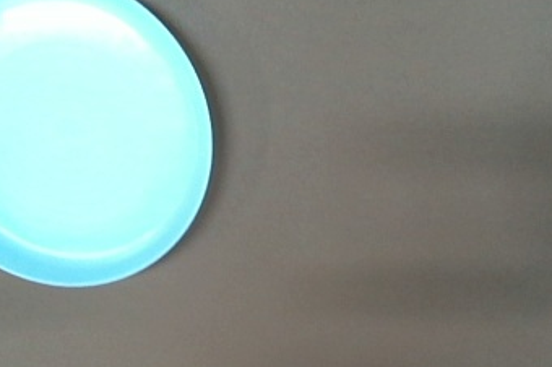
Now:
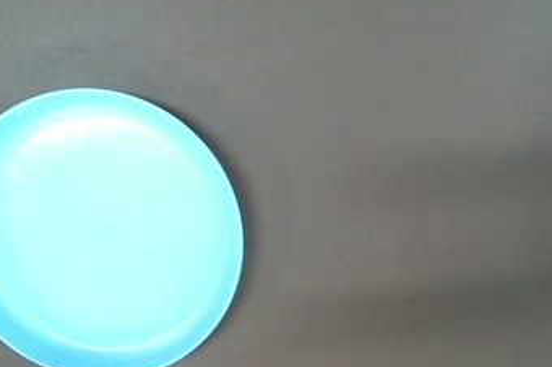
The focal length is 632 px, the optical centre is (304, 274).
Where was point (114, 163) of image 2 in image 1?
[82, 56]
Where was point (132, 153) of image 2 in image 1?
[102, 47]
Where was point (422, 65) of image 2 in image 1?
out of view
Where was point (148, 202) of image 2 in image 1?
[116, 102]
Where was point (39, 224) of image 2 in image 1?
out of view
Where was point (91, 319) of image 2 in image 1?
[49, 221]
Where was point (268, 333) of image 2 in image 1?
[232, 255]
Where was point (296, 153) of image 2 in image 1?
[277, 66]
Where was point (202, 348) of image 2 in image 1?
[162, 263]
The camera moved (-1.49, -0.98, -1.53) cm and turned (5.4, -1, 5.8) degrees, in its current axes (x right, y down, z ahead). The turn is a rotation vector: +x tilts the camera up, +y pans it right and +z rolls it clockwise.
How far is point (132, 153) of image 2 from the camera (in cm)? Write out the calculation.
Same point in image 1: (102, 47)
Lens distortion: small
Without the rotation = (102, 47) rotated by (-5.4, 1, -5.8) degrees = (101, 133)
Disparity in x = 101 - 132 = -31 px
Pixels from centre = 101 - 304 = -203 px
Depth = (focal length · move right - pixels from centre · move ahead) / disparity = (632 · (-1.49) - (-203) · (-1.53)) / (-31) = (-941.68 - 310.59) / (-31) = -1252.27 / (-31) = 40.4 cm
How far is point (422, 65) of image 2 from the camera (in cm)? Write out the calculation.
Same point in image 1: out of view, so can't triangulate
Depth ≈ 38.9 cm
